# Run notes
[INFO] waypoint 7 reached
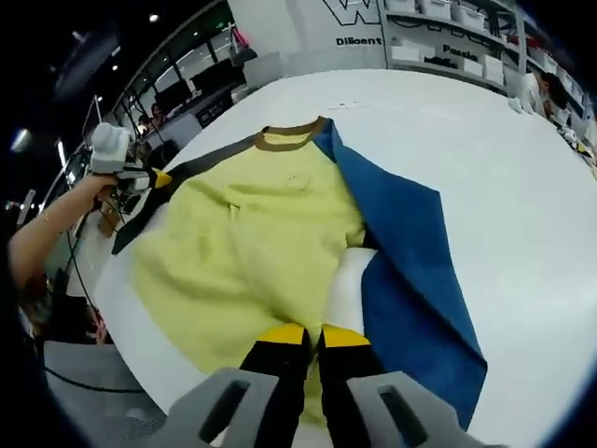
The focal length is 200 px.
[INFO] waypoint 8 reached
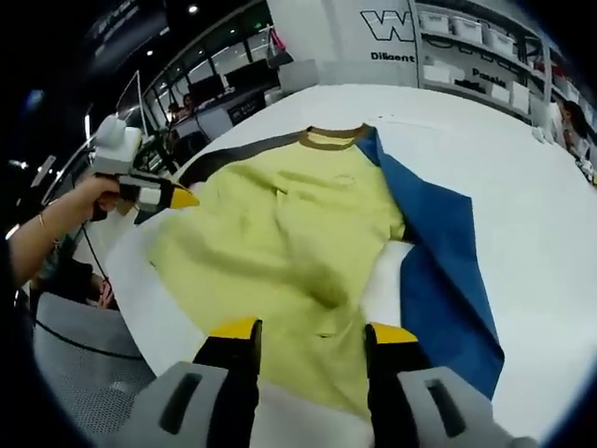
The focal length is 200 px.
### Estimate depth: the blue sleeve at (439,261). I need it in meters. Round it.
~0.13 m.

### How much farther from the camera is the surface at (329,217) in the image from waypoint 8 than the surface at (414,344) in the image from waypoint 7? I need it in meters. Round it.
0.09 m.

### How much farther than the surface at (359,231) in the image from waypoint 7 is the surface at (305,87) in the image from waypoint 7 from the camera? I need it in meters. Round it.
~0.38 m.

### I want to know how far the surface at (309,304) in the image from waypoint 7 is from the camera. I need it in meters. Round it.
~0.12 m.

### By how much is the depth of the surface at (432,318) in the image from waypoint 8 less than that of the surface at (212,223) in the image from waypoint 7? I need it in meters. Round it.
0.07 m.

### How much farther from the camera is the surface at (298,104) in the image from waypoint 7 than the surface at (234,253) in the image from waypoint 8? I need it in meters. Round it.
0.24 m.

